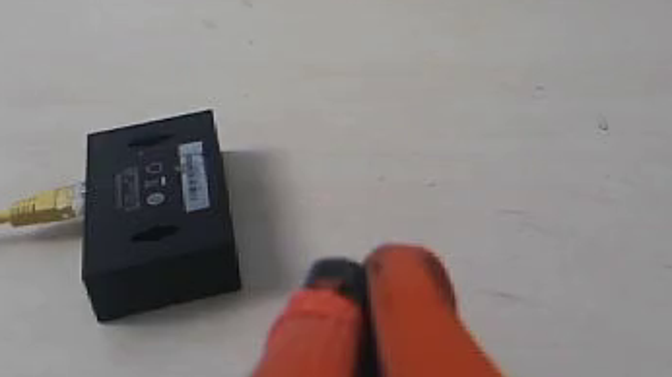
### Planning a pinch grasp on the box: how wide is it?
1) 2.2 in 2) 1.1 in
1

### Quick one: depth of the box?
1) 14.1 in 2) 23.4 in
1

